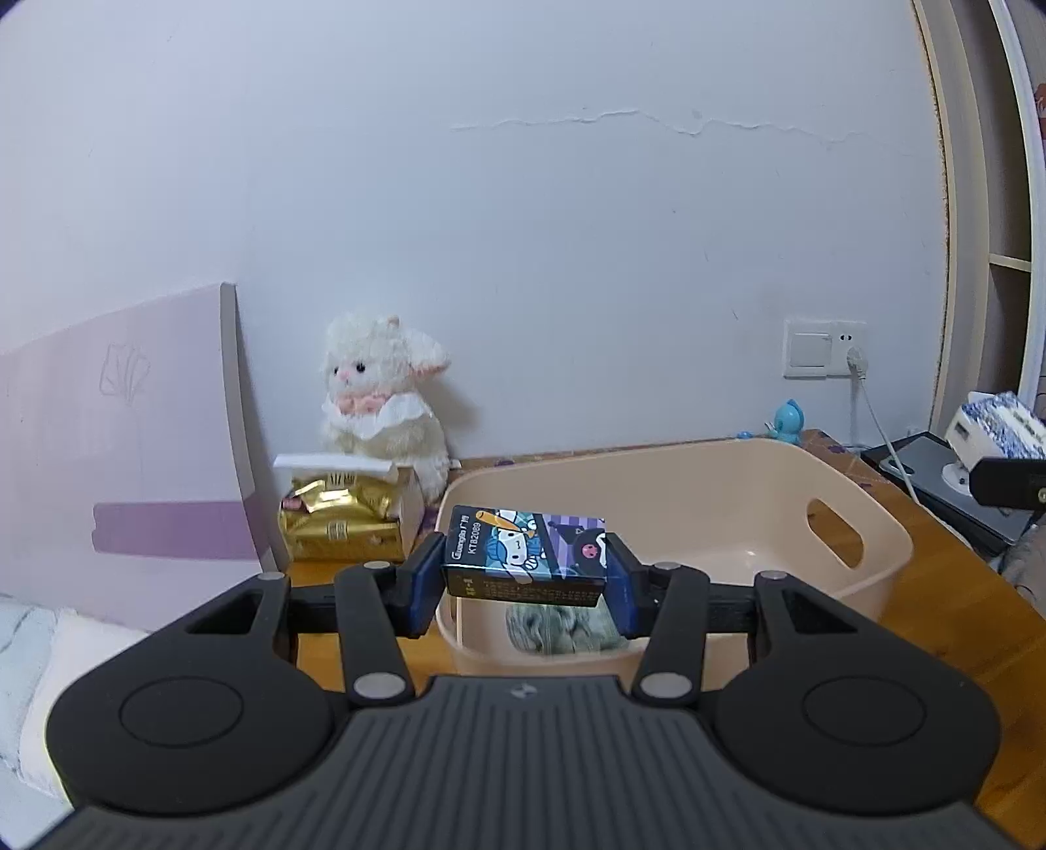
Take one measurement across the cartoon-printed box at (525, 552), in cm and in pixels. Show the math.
True size ≈ 2.7 cm
Edge pixels: (521, 601), (529, 512)
Size in the image = √((529 − 521)² + (601 − 512)²) = 89 px
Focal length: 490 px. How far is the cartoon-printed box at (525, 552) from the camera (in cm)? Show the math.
Distance = focal length × true size / size in the image = 490 × 2.7 / 89 = 14.9 cm
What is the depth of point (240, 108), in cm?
48.8
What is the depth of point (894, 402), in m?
0.70
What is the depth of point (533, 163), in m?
0.56
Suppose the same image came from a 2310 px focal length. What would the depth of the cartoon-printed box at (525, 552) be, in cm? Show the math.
Distance = focal length × true size / size in the image = 2310 × 2.7 / 89 = 70.1 cm
